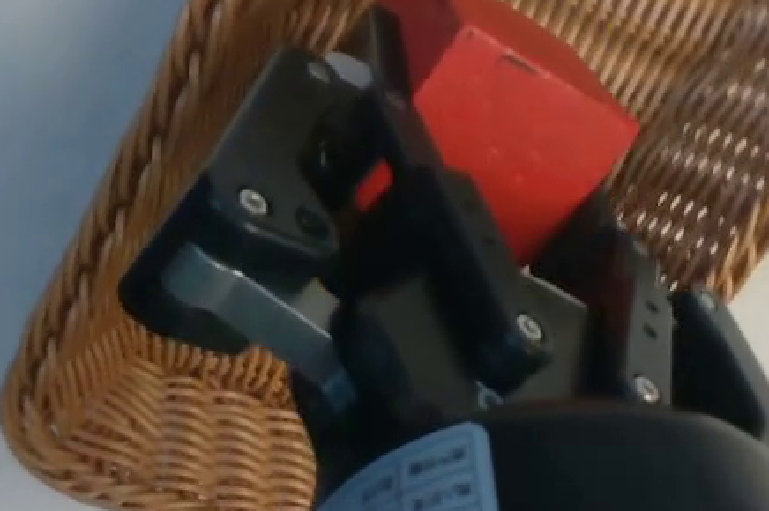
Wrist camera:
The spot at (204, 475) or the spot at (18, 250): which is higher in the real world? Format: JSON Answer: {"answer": "spot at (204, 475)"}
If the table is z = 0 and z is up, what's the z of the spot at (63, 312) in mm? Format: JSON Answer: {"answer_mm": 60}
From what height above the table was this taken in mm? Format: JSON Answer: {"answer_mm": 343}
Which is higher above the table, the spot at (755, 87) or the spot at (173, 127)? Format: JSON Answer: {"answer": "spot at (173, 127)"}
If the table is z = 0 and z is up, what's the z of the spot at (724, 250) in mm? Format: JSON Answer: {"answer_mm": 63}
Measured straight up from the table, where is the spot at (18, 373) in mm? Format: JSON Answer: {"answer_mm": 61}
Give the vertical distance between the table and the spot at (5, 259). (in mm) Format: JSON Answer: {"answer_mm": 0}
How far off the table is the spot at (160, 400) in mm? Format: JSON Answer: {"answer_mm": 25}
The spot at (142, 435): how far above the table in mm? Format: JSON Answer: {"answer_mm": 41}
